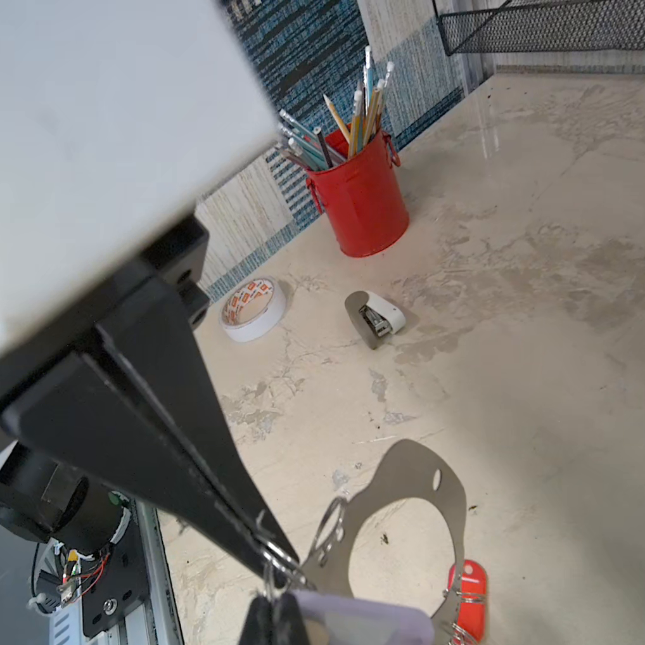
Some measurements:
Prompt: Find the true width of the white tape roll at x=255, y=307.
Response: 8.8 cm

